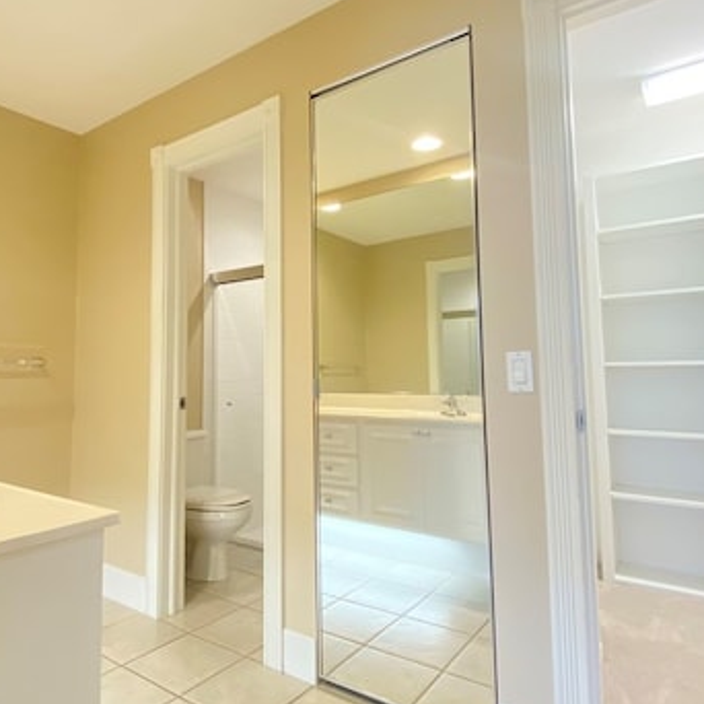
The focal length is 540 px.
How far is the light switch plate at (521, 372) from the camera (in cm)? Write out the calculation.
Opposite edges: (518, 350), (520, 393)
True size ≈ 12.0 cm
Apparent size = √((520 - 518)² + (393 - 350)²) = 43 px
Distance = focal length · true size / apparent size = 540 · 12.0 / 43 = 150.7 cm
